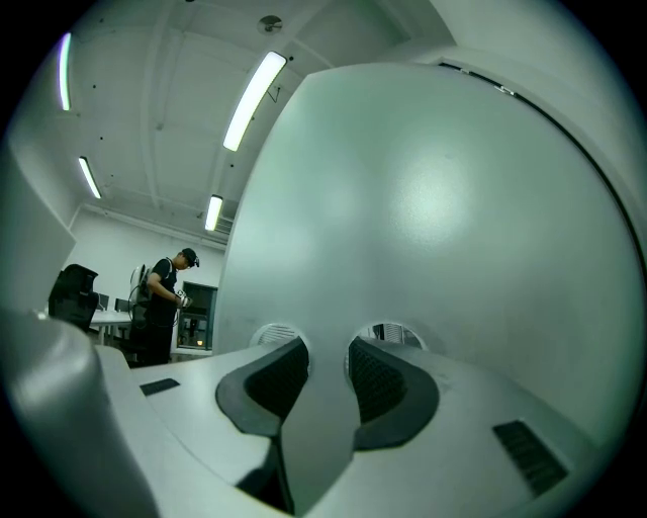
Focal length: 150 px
Query: Which is nearer in depth, the surface at <225, 179> or the surface at <241, 131>?
1) the surface at <225, 179>
2) the surface at <241, 131>
Result: 2
Query: Calculate the distance from the surface at <225, 179> to the surface at <241, 131>.
1) 3.73 m
2) 1.94 m
3) 1.01 m
Result: 2
